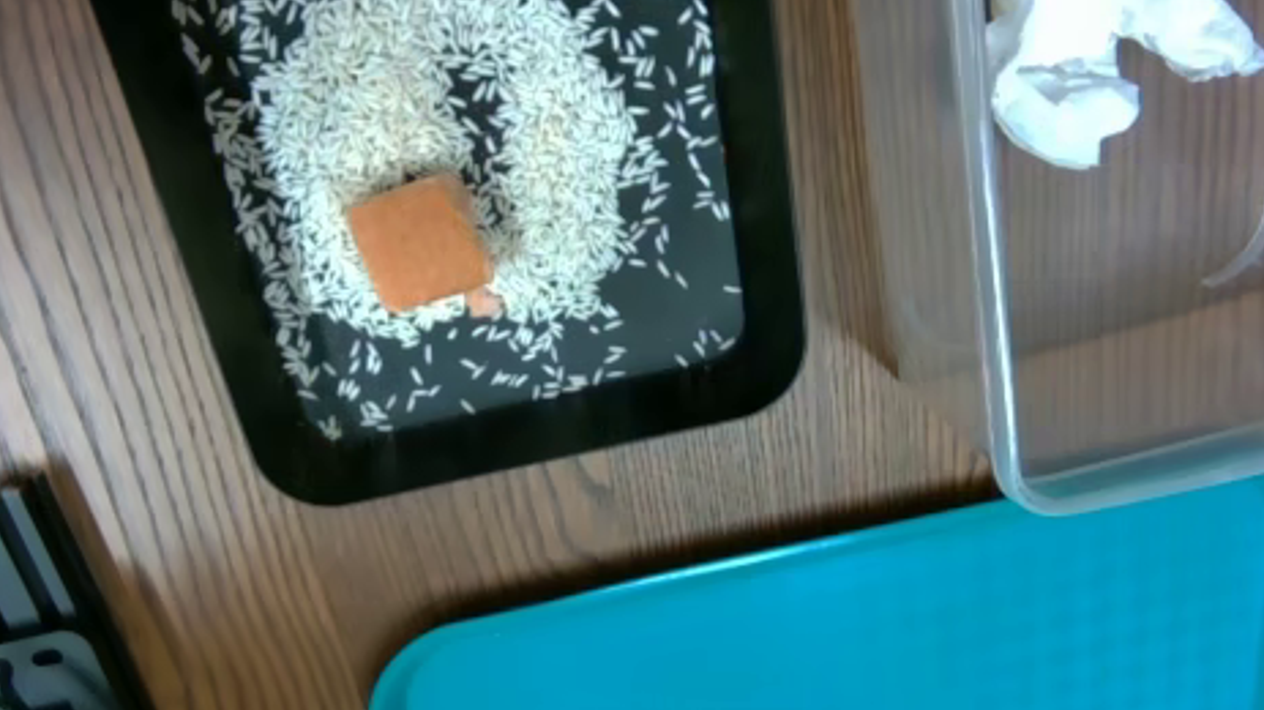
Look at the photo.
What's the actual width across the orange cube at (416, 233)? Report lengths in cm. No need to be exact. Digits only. 4
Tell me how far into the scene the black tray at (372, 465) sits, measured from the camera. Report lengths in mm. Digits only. 325
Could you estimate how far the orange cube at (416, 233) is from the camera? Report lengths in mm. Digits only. 280
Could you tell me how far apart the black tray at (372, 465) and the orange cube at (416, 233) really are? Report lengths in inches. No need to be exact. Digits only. 3
